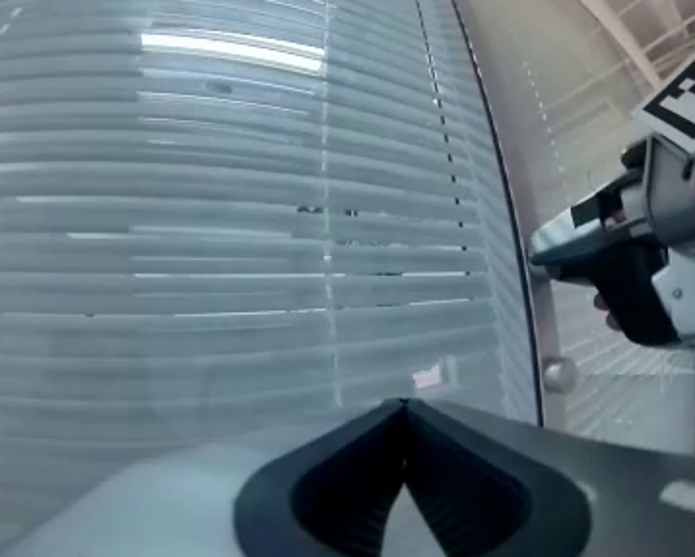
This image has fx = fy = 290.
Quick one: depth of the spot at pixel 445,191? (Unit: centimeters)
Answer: Around 19.9 cm.
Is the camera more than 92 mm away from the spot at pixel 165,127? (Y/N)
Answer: Y.
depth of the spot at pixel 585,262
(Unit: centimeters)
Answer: Around 15.2 cm.
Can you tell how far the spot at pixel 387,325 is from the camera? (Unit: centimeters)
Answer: Around 16.7 cm.
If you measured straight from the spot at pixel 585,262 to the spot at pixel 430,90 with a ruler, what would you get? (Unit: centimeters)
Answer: Around 18.8 cm.
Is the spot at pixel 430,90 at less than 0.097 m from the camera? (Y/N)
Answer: N.
